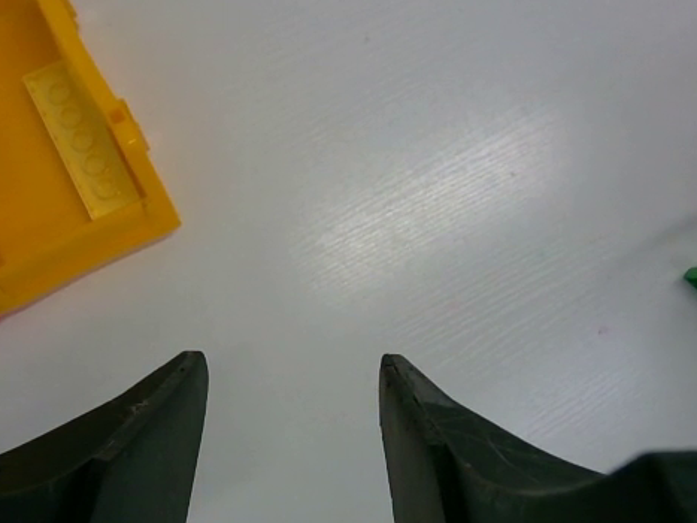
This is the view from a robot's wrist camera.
The real-world distance between the spot at (415, 348) and the spot at (193, 499) is approximately 17.3 centimetres.
The distance between the camera and the spot at (200, 56) comes out to 36.9 centimetres.
The distance between the lens and the spot at (193, 499) is 35.7 centimetres.
The segment joining the spot at (233, 371) and the spot at (200, 522) has a length of 9.9 centimetres.
The camera sees the spot at (200, 522) at a depth of 35.7 centimetres.
